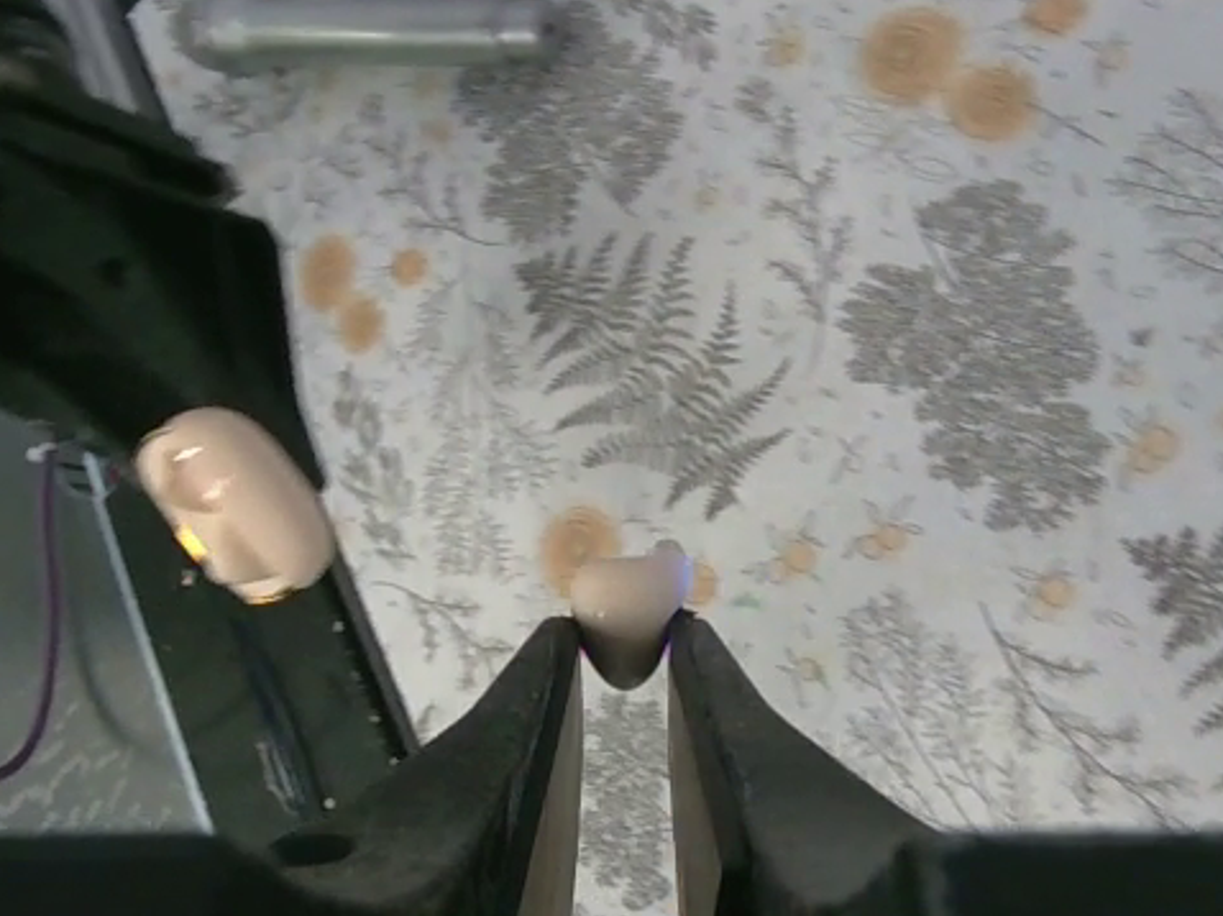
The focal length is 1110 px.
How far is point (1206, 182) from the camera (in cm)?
37.0
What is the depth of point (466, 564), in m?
0.50
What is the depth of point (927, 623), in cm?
39.9
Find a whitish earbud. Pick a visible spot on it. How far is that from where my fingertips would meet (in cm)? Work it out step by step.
Where the fingertips would meet: at (626, 642), depth ≈ 14.9 cm
Whitish earbud: at (226, 482), depth ≈ 27.1 cm
Forward = object depth − fingertip depth = 27.1 − 14.9 = 12.2 cm
Right of the fingertips ≈ -9.9 cm
Down from the fingertips ≈ -2.4 cm
Distance = √(forward² + right² + down²) = √(12.2² + (-9.9)² + (-2.4)²) = 15.9 cm
